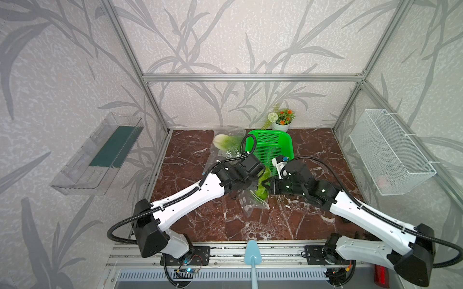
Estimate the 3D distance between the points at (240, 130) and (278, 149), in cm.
27.0
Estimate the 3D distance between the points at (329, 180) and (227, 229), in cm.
61.0
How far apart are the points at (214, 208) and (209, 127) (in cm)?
59.0
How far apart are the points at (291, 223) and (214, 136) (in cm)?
64.4
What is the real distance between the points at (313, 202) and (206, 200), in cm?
31.5
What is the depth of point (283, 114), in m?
1.083
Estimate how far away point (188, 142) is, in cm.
116.4
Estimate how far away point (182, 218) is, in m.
0.855
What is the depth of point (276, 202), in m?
0.899
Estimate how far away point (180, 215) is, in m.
0.442
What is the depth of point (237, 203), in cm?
89.9
